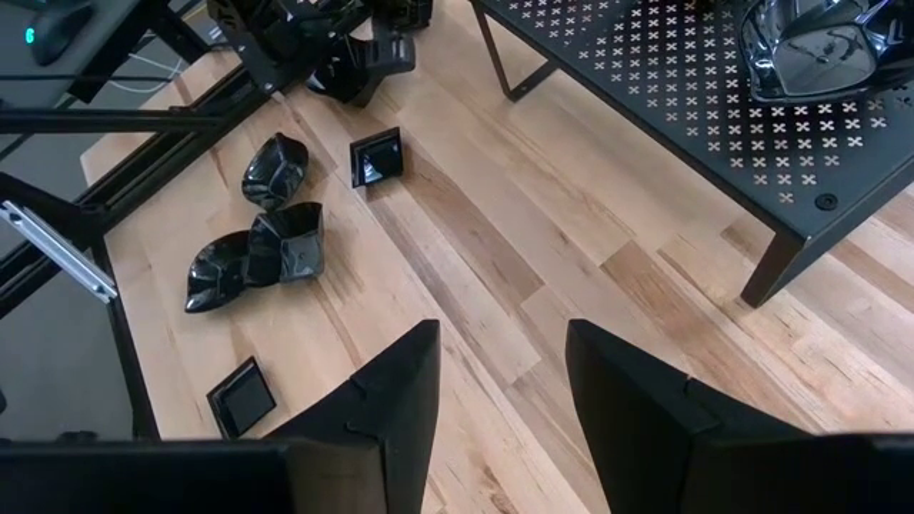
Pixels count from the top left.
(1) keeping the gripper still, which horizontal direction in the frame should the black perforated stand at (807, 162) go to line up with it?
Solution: left
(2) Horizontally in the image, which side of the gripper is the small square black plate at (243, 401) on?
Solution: left
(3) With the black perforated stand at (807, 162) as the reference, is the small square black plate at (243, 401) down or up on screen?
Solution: down
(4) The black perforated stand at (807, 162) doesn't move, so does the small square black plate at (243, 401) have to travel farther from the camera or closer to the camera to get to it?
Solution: closer
